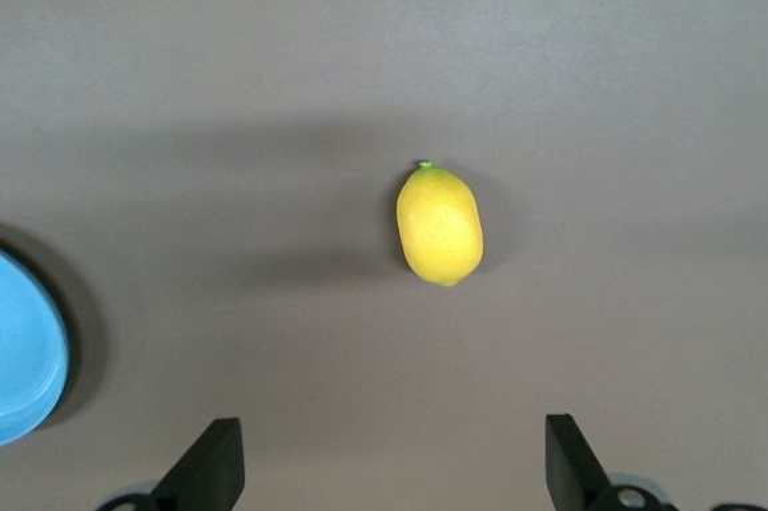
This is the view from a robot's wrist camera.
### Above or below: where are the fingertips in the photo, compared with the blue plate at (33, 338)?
Below

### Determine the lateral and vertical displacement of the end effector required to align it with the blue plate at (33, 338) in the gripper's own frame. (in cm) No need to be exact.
Left: 31 centimeters, then down: 6 centimeters

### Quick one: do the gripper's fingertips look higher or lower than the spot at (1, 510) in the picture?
Higher

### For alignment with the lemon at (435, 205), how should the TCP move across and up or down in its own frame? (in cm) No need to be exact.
Right: 2 centimeters, then up: 6 centimeters

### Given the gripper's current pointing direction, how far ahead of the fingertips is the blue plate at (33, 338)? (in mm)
256 millimeters

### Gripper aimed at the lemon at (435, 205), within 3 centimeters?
Nope

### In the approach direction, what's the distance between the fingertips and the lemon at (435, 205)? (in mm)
198 millimeters

